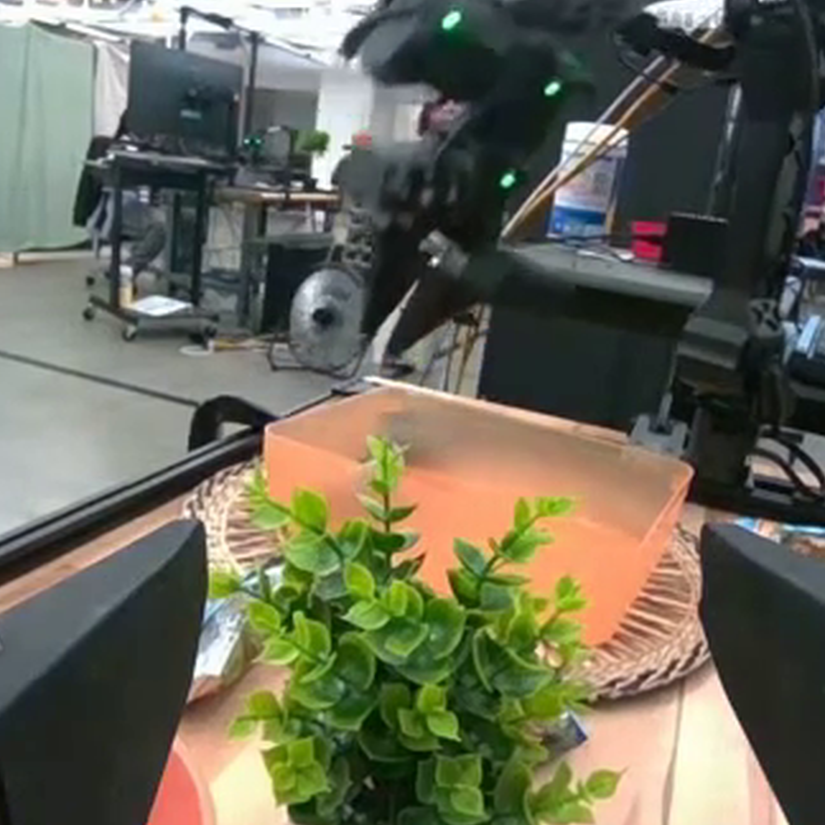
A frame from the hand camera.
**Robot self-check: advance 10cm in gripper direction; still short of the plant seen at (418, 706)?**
no

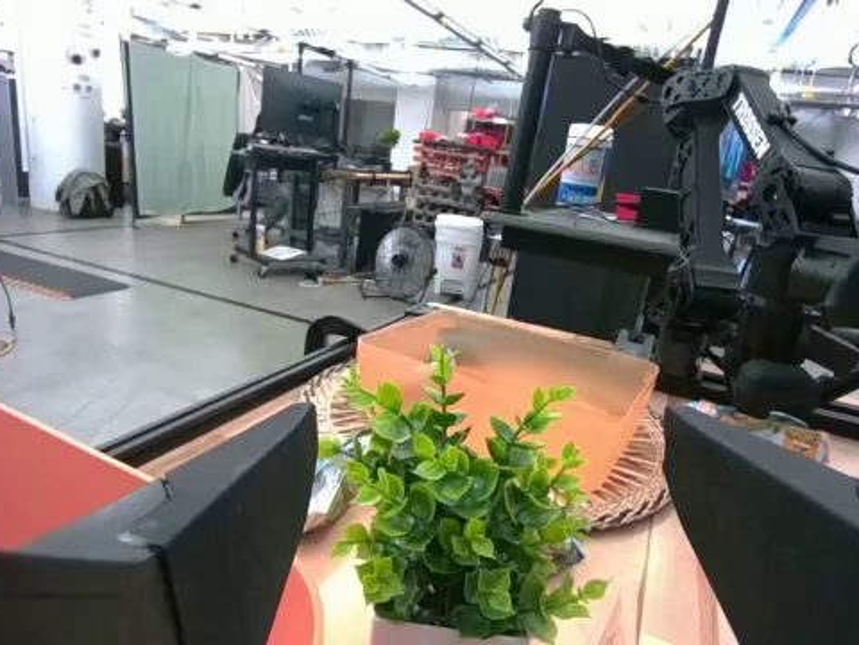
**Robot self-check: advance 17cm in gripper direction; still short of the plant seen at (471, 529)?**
no

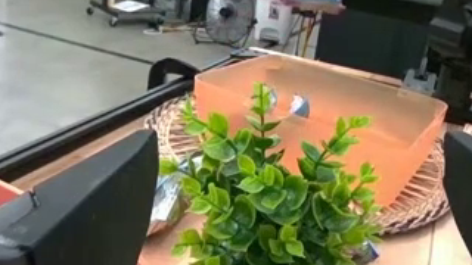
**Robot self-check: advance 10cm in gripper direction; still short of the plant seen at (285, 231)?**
no

